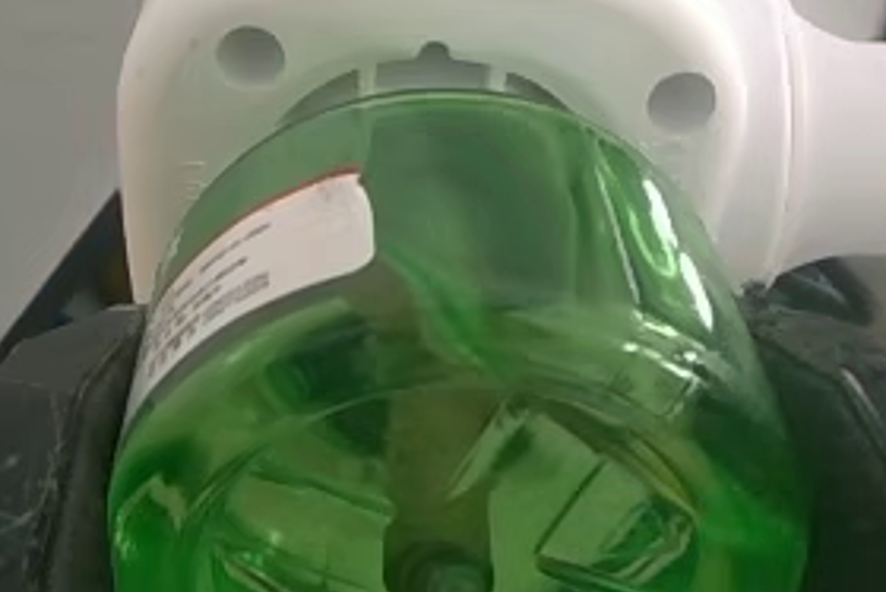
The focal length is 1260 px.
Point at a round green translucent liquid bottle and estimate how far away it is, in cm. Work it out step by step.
Position in the image: (457, 508)
Endpoints: (124, 436), (783, 436)
Apparent span = 783 − 124 = 659 px
Real span ≈ 3.9 cm
Distance from the camera = focal length × real span / apparent span = 1260 × 3.9 / 659 = 7.5 cm
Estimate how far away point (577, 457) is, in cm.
7.4
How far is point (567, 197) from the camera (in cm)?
8.1
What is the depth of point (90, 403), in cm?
8.0
